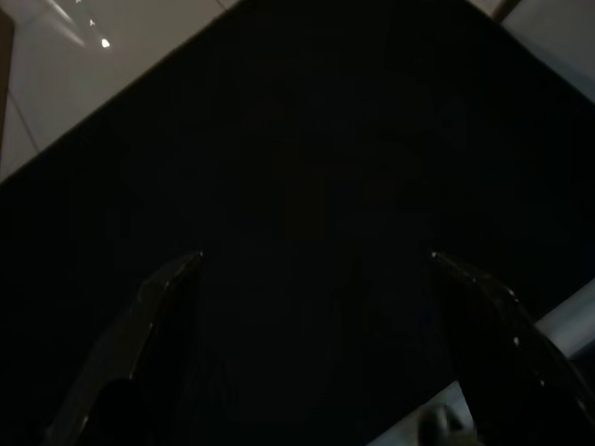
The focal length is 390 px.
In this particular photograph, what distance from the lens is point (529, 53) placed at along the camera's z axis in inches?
22.46

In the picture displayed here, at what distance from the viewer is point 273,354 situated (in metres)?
0.469

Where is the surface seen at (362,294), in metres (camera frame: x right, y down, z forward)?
(0.081, 0.088, 0.480)

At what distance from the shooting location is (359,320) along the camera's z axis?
47.0 centimetres

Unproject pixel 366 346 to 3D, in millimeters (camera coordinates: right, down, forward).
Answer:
(83, 147, 460)

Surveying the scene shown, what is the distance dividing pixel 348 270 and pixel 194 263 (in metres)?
0.402

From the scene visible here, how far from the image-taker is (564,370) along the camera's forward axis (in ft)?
0.219

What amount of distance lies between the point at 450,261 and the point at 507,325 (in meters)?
0.029

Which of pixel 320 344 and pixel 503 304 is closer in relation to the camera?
pixel 503 304

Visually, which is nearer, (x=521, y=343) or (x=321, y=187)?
(x=521, y=343)

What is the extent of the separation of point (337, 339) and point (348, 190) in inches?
7.77

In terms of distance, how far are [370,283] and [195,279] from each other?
403 millimetres

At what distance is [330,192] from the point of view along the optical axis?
53.2cm

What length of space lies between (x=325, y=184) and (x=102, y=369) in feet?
1.573

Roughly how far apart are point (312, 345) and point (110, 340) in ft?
1.362

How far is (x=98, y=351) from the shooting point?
77 millimetres

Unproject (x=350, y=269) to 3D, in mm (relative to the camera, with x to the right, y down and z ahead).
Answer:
(68, 59, 492)

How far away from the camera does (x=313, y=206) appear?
0.528 meters

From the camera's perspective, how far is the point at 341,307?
1.569 ft

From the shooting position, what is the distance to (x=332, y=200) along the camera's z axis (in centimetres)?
52.7
